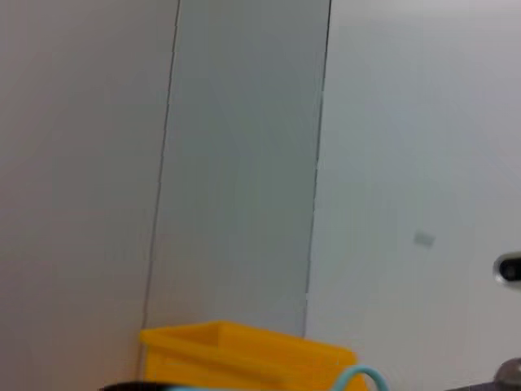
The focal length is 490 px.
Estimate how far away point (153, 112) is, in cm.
57.3
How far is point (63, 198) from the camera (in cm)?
47.7
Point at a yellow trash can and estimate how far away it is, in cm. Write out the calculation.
Position in the image: (214, 354)
Edges: (147, 351), (356, 359)
Apparent size = sqrt((356 - 147)**2 + (359 - 351)**2) = 209 px
Actual size ~ 22.3 cm
Depth = focal length * actual size / apparent size = 490 * 22.3 / 209 = 52.3 cm
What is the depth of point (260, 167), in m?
0.768
